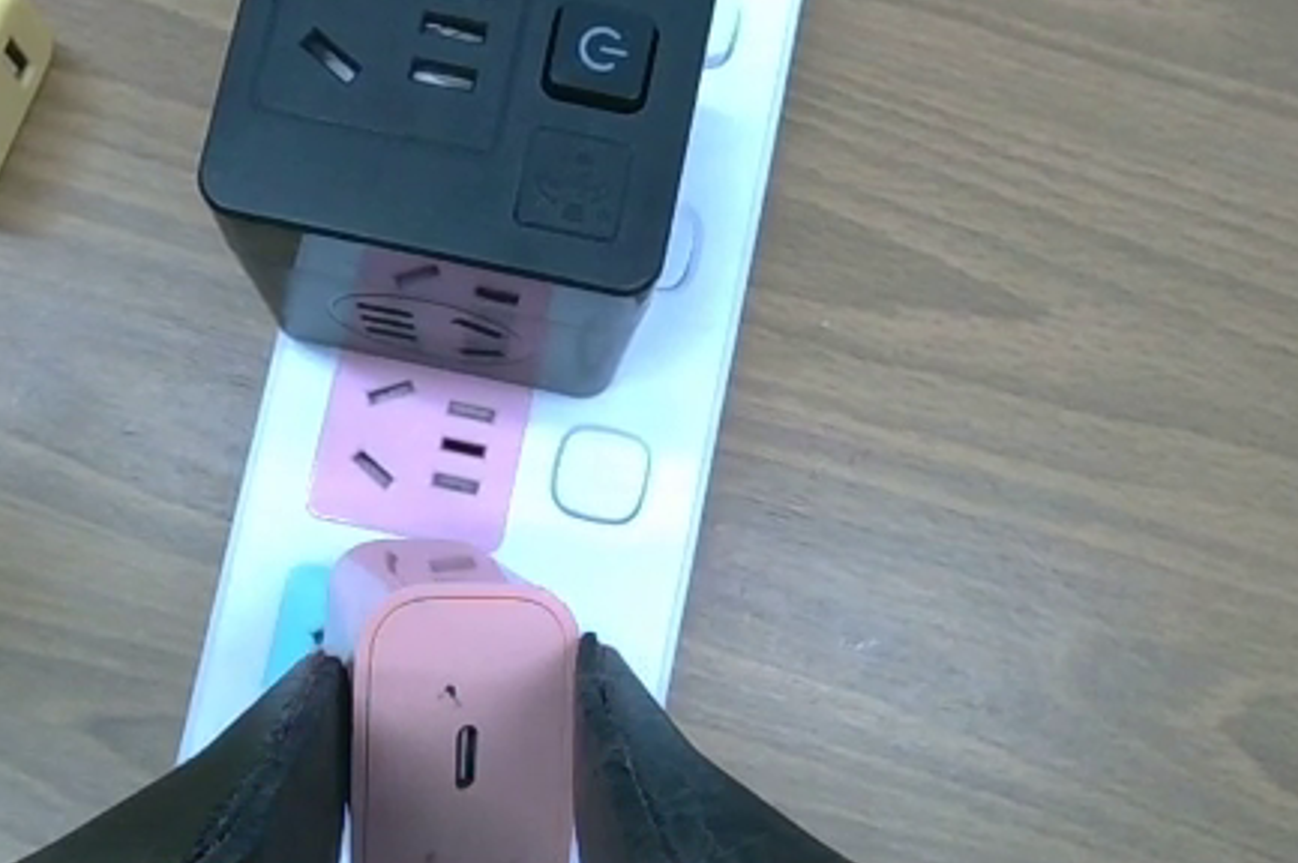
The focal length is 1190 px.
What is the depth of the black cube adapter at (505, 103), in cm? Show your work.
Physical size ≈ 5.7 cm
Endpoints: (231, 47), (683, 140)
Size in pixels = √((683 − 231)² + (140 − 47)²) = 461 px
Distance from the camera = focal length × physical size / size in pixels = 1190 × 5.7 / 461 = 14.7 cm
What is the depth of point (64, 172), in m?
0.236
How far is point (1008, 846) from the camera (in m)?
0.225
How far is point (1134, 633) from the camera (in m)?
0.229
